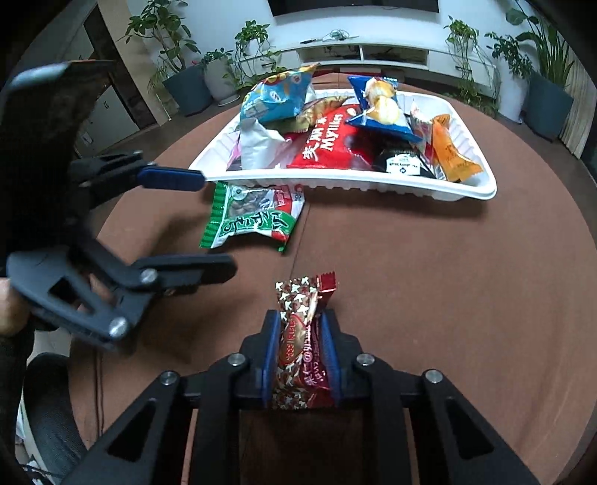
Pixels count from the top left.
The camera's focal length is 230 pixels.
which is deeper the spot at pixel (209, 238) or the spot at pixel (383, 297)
spot at pixel (209, 238)
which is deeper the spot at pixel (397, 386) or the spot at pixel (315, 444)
spot at pixel (315, 444)
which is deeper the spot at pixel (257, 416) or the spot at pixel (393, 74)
spot at pixel (393, 74)
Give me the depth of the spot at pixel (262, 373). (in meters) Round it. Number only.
0.07
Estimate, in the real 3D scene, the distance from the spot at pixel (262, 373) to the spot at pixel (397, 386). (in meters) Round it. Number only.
0.05
